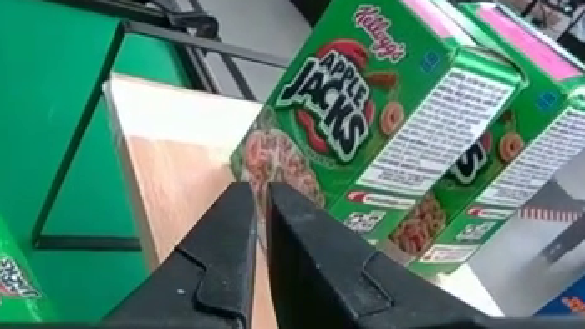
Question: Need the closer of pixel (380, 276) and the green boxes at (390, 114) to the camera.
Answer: pixel (380, 276)

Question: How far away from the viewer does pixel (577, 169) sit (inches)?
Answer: 155.2

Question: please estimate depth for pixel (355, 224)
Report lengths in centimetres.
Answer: 23.2

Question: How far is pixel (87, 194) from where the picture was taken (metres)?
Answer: 0.414

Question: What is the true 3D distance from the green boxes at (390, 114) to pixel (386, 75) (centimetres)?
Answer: 1.5

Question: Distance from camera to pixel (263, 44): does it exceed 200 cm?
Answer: yes

